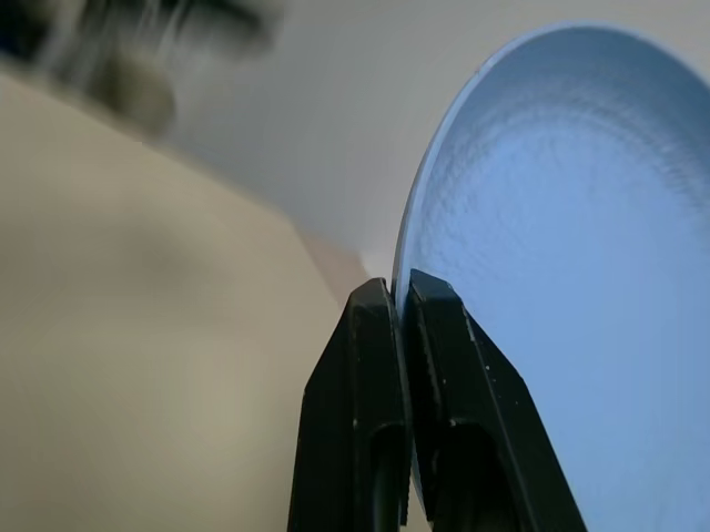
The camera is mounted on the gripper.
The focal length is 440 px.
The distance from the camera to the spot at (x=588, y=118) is 14.6 centimetres.
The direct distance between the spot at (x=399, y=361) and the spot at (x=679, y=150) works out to 16.1 centimetres.
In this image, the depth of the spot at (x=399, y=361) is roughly 6.8 centimetres.
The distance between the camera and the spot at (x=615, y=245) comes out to 14.8 centimetres.
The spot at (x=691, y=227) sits 16.7 centimetres from the camera.
